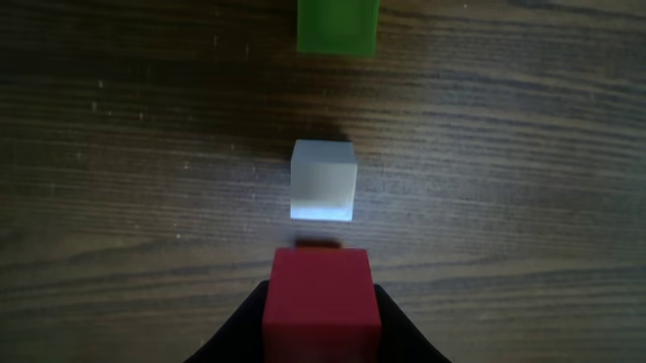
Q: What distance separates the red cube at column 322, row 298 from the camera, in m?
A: Around 0.080 meters.
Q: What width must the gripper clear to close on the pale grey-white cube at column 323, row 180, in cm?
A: Around 2.5 centimeters.
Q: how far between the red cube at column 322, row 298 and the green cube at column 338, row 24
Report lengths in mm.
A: Around 83 millimeters.
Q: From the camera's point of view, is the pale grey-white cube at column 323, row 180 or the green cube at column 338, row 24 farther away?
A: The pale grey-white cube.
